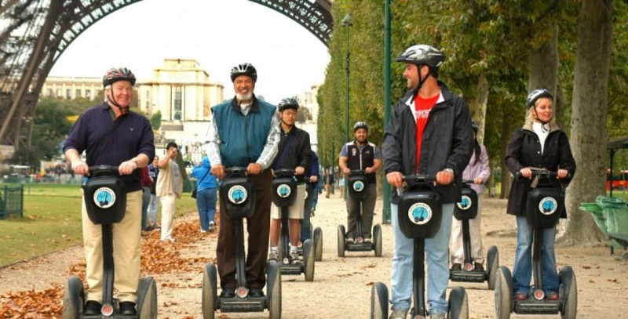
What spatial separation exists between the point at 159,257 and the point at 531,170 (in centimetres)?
853

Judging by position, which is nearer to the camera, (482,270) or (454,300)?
(454,300)

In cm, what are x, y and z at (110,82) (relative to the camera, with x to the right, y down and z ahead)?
(-130, -49, 729)

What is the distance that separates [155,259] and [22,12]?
51952mm

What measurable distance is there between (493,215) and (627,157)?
1552 inches

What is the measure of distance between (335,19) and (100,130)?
53.0 m

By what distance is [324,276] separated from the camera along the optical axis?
1222 cm

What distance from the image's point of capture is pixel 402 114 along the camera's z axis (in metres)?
6.49

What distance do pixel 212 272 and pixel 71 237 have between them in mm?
13166

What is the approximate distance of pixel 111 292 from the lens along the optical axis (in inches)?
277

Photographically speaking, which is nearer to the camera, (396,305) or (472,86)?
(396,305)

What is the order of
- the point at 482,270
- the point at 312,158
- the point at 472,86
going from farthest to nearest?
the point at 472,86 > the point at 312,158 > the point at 482,270

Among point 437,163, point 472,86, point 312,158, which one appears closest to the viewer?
point 437,163

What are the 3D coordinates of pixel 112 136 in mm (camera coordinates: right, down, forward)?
(-1281, -145, 7285)

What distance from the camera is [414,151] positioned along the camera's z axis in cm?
645

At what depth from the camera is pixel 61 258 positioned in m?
15.9

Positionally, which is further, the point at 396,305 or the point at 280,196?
the point at 280,196

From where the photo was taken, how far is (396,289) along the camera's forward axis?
6.42 m

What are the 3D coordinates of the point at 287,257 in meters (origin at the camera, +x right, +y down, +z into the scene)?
(-0.26, 0.98, 11.47)

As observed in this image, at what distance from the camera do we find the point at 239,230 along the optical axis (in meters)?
7.94

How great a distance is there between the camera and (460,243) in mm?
10773

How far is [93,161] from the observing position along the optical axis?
7266 millimetres

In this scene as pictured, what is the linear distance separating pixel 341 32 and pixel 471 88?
3239cm
